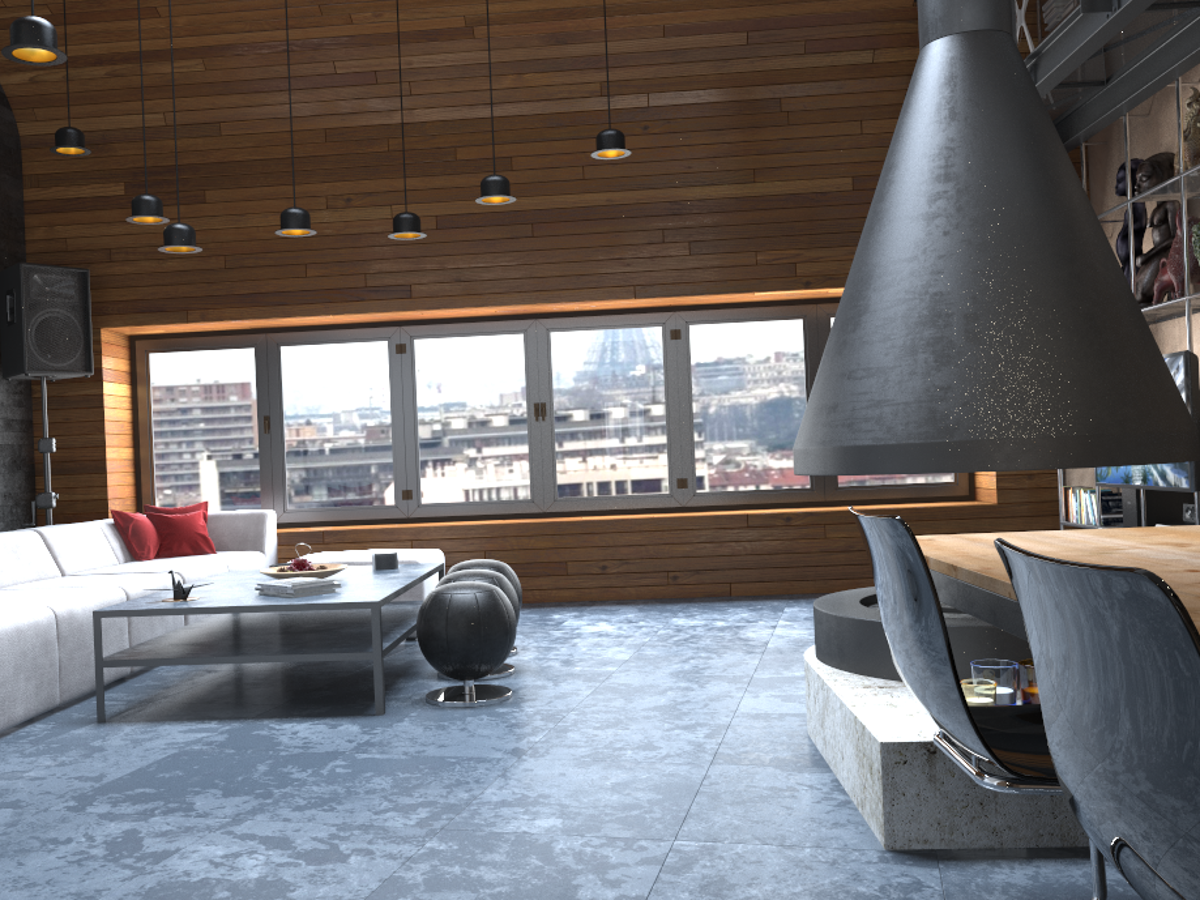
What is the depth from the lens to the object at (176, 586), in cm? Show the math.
Edge pixels: (146, 589), (212, 582)
True size parallel to the image plane ~ 26.9 cm
Apparent size = sqrt((212 - 146)**2 + (589 - 582)**2) = 66 px
Focal length ~ 1160 px
Depth = focal length * true size / apparent size = 1160 * 26.9 / 66 = 472.8 cm
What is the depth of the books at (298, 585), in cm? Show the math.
Edge pixels: (255, 586), (340, 586)
True size parallel to the image plane ~ 35.0 cm
Apparent size = 340 - 255 = 85 px
Depth = focal length * true size / apparent size = 1160 * 35.0 / 85 = 477.6 cm
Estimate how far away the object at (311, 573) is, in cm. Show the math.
Edge pixels: (260, 570), (345, 568)
True size parallel to the image plane ~ 38.5 cm
Apparent size = sqrt((345 - 260)**2 + (570 - 568)**2) = 85 px
Depth = focal length * true size / apparent size = 1160 * 38.5 / 85 = 525.4 cm
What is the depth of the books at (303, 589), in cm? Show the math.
Edge pixels: (257, 590), (341, 584)
True size parallel to the image plane ~ 35.0 cm
Apparent size = sqrt((341 - 257)**2 + (590 - 584)**2) = 84 px
Depth = focal length * true size / apparent size = 1160 * 35.0 / 84 = 483.3 cm
